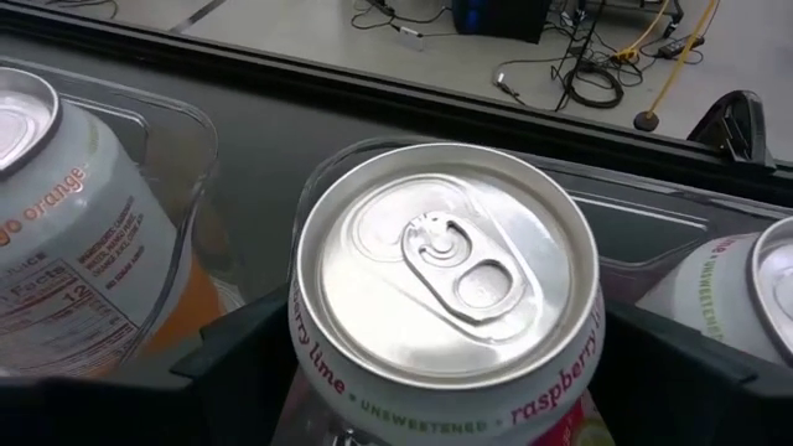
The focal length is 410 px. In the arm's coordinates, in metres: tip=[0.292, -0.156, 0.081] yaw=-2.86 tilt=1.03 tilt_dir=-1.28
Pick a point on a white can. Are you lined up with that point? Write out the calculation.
White can: pixel (87, 227)
Where the gripper would land if it went straight down: (437, 295)
Gap right in the picture ≈ -0.087 m
Gap up in the picture ≈ 0.008 m
Picture right, in the arm's axes = (cos(yaw), sin(yaw)) = (cos(-2.86), sin(-2.86)) = (-0.961, -0.278)
Picture up, in the arm's axes = (-sin(yaw), cos(yaw)) = (0.278, -0.961)
Move = gap right × picture right + gap up × picture up = -0.087 × (-0.961, -0.278) + 0.008 × (0.278, -0.961) = (0.086, 0.016) m
Target = tip + move = (0.292, -0.156) + (0.086, 0.016) = (0.378, -0.140) m
Distance to move = √(0.086² + 0.016²) = 0.087 m
Lined up (within 0.02 m)? 0.087 ≥ 0.02, so no
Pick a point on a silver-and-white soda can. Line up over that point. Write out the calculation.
Silver-and-white soda can: pixel (447, 326)
Where the gripper would land if it went straight down: (437, 295)
Gap right in the picture ≈ -0.002 m
Gap up in the picture ≈ -0.024 m
Picture right, in the arm's axes = (cos(yaw), sin(yaw)) = (cos(-2.86), sin(-2.86)) = (-0.961, -0.278)
Picture up, in the arm's axes = (-sin(yaw), cos(yaw)) = (0.278, -0.961)
Move = gap right × picture right + gap up × picture up = -0.002 × (-0.961, -0.278) + (-0.024) × (0.278, -0.961) = (-0.005, 0.024) m
Target = tip + move = (0.292, -0.156) + (-0.005, 0.024) = (0.287, -0.132) m
Distance to move = √((-0.005)² + 0.024²) = 0.025 m
Already lined up (within 0.02 m)? 0.025 ≥ 0.02, so no
